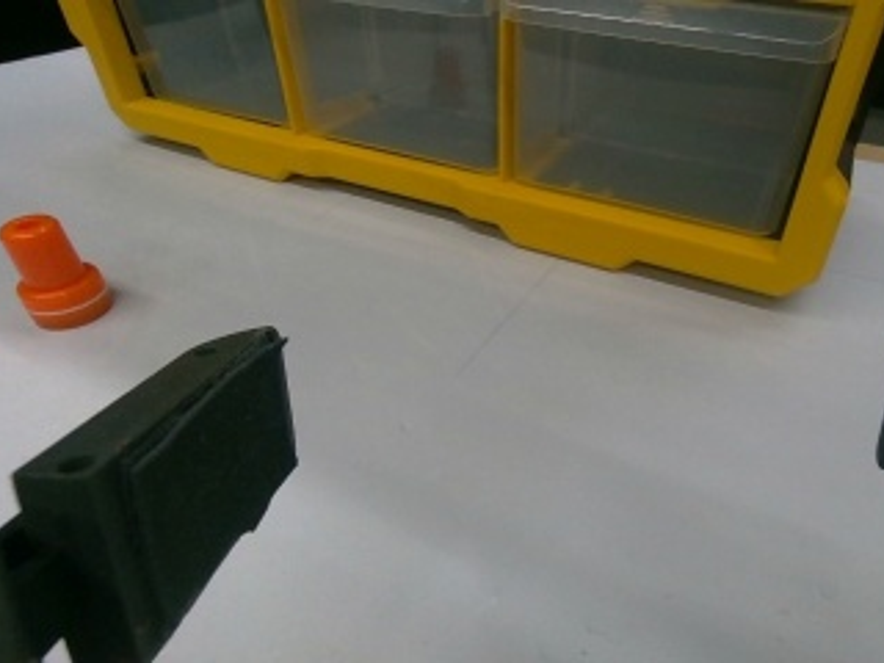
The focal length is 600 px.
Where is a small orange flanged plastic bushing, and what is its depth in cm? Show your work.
Position in the image: (62, 288)
Edge pixels: (25, 216), (79, 325)
Size in the image = √((79 − 25)² + (325 − 216)²) = 122 px
Actual size ≈ 4.0 cm
Distance from the camera = focal length × actual size / size in the image = 600 × 4.0 / 122 = 19.7 cm
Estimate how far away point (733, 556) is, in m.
0.152
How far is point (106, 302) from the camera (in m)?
0.225
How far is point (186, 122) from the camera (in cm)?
32.4
